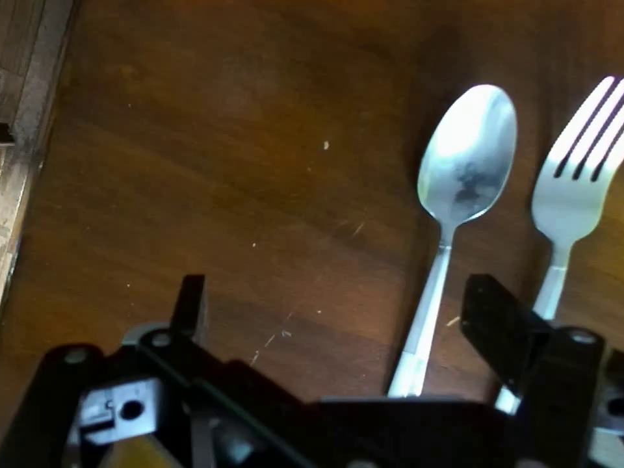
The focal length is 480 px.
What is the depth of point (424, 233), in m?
0.206
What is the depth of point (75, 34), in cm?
20.2
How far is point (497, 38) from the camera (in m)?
0.184
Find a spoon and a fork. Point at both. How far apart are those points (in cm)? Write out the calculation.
Spoon: pixel (467, 153), depth ≈ 19.2 cm
Fork: pixel (576, 201), depth ≈ 19.4 cm
Difference across the image ≈ 4.9 cm
Depth difference = 19.4 - 19.2 = 0.2 cm
Distance = √(difference across the image² + depth difference²) = √(4.9² + 0.2²) = 4.9 cm
